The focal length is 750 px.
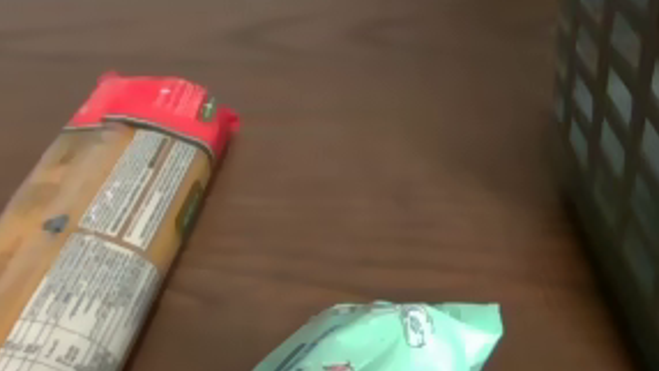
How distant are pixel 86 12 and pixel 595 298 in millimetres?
413

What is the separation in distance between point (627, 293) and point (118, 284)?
0.662 ft

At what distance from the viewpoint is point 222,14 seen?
0.55 m

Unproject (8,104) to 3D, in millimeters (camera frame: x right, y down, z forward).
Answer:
(-204, -51, 453)

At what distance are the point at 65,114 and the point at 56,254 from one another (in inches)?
6.58

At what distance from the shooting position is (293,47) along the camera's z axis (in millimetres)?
511

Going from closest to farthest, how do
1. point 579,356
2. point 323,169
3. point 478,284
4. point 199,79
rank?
point 579,356, point 478,284, point 323,169, point 199,79

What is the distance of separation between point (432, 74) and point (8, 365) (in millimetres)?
315

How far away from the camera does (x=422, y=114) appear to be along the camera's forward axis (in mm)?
449

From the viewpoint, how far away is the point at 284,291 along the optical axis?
1.100ft

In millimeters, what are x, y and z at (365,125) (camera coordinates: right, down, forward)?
(19, -35, 437)

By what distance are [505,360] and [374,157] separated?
0.14 m

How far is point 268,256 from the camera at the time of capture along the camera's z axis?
352 mm

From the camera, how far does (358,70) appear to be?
19.21 inches

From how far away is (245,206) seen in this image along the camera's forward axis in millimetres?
380

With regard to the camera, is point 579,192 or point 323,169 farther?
point 323,169

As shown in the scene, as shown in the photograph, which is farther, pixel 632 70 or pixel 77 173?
pixel 77 173

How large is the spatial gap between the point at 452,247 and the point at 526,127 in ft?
0.37

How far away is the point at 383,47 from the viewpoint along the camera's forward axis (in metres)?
0.51

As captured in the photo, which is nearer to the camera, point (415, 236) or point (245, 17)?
point (415, 236)

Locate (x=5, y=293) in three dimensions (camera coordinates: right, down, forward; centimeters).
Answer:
(-12.9, 4.3, 28.7)

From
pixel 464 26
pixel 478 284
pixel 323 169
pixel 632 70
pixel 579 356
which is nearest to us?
pixel 632 70

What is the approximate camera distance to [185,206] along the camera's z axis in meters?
0.35
